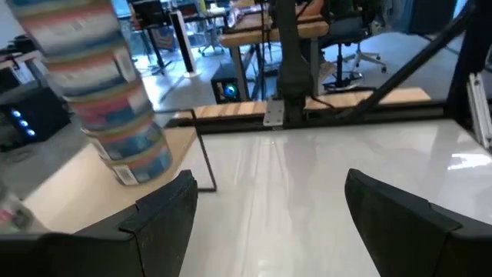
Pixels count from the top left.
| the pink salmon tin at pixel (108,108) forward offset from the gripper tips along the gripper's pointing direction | 6.4 inches. |
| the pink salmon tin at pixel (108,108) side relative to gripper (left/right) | Left. |
